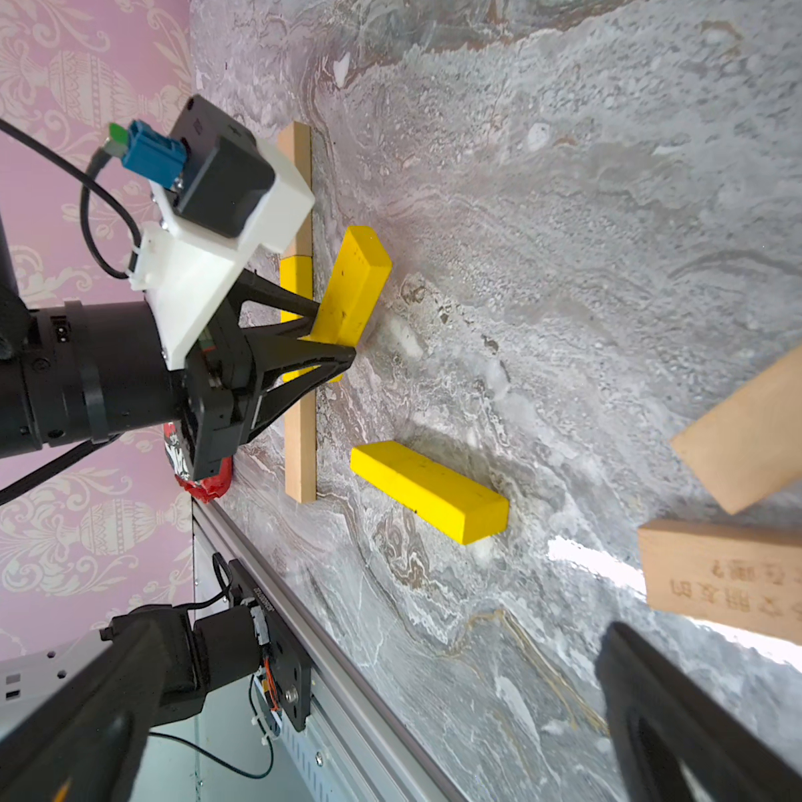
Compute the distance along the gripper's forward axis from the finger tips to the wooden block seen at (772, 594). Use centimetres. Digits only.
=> 2.4
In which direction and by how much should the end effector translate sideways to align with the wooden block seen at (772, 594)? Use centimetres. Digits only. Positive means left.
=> -10.6
